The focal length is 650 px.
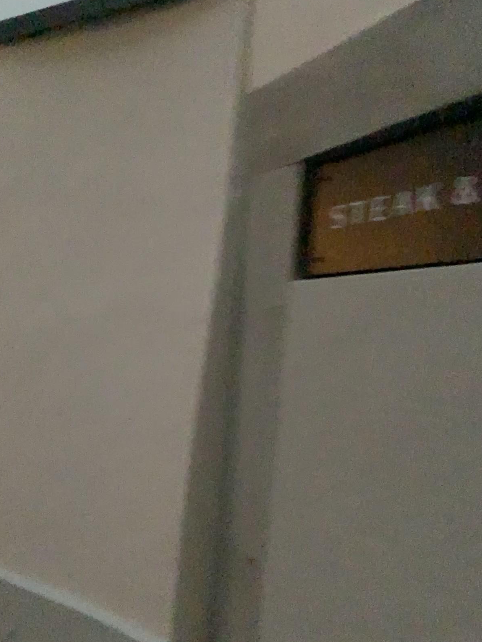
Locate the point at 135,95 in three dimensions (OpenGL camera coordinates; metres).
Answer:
(-0.34, 0.72, -2.08)

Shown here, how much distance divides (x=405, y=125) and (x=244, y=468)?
35.5 inches

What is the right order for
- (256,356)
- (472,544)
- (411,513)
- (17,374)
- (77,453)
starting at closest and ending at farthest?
(472,544)
(411,513)
(256,356)
(77,453)
(17,374)

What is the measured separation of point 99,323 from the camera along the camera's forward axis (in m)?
2.01

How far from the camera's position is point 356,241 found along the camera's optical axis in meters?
1.44

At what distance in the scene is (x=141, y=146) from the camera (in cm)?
203

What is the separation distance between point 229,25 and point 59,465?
141cm

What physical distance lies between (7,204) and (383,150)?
4.81 feet

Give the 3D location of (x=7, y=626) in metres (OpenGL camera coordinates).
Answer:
(-0.73, -0.95, -1.99)

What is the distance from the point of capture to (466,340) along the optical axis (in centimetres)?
111

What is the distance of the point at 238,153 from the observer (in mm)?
1794

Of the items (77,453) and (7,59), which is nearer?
(77,453)

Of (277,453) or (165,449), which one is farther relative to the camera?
(165,449)

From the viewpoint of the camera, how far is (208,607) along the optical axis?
5.59ft

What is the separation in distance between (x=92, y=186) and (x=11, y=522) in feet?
3.72

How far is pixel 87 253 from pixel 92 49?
0.71 m

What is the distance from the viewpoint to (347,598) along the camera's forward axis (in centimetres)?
129

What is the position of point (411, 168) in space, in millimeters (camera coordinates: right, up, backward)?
(350, 314, -1351)

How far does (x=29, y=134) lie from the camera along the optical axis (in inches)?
91.5

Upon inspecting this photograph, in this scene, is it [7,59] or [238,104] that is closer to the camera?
[238,104]

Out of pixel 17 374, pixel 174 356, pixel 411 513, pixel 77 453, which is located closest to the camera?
pixel 411 513

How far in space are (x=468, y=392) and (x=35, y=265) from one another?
159 cm

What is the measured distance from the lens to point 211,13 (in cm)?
193
